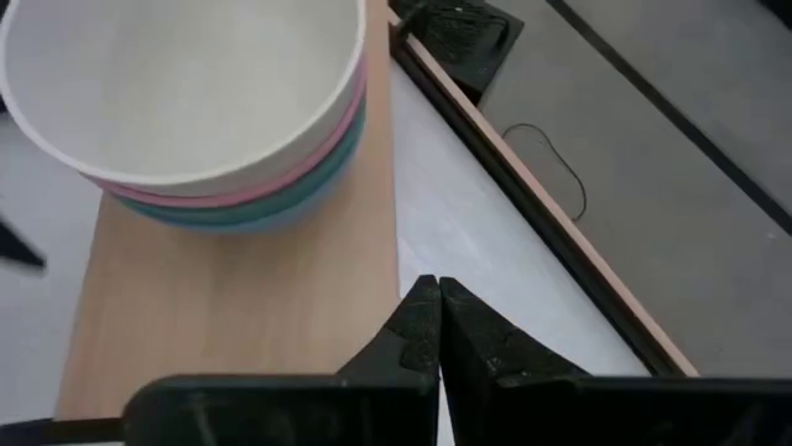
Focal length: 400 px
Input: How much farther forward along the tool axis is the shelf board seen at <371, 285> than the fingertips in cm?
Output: That'd be 14.3cm.
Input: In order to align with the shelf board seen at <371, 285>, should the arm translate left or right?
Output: left
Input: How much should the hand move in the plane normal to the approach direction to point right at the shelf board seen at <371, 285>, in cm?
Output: Shift 2.9cm left and 7.8cm down.
